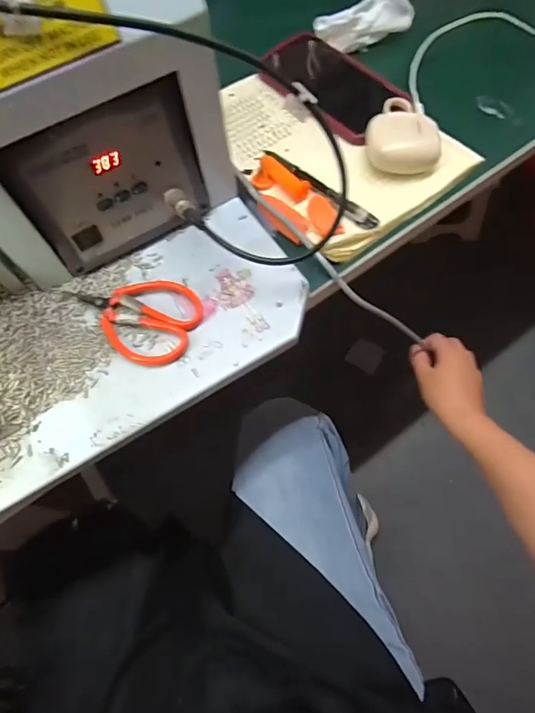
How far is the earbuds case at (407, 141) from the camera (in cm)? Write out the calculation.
Edges: (401, 97), (401, 175)
True size across the line of sight ≈ 7.3 cm
Size in pixels = 175 - 97 = 78 px
Focal length ≈ 440 px
Distance from the camera = focal length × true size / size in pixels = 440 × 7.3 / 78 = 41.2 cm
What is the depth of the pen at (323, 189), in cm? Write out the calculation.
Edges: (264, 152), (376, 227)
True size across the line of sight ≈ 12.5 cm
Size in pixels = √((376 - 264)² + (227 - 152)²) = 135 px
Distance from the camera = focal length × true size / size in pixels = 440 × 12.5 / 135 = 40.7 cm
